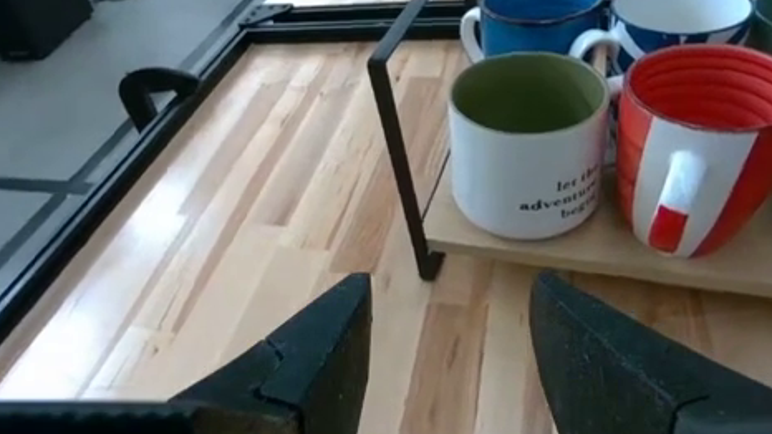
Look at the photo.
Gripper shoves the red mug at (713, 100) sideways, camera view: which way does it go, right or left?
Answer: right
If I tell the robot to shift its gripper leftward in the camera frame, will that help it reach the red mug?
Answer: no
